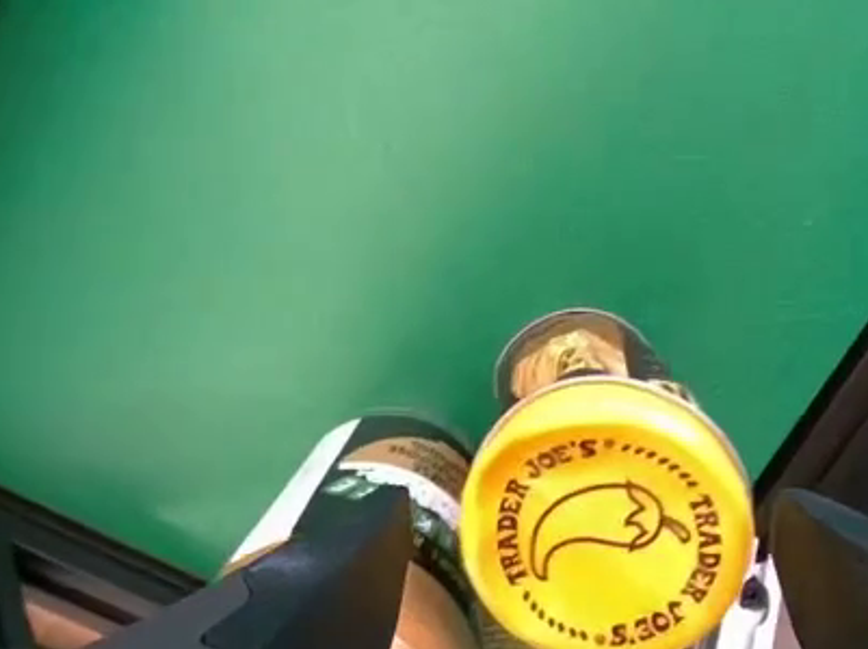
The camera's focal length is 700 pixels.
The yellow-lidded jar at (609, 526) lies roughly 12 millimetres from the fingertips.
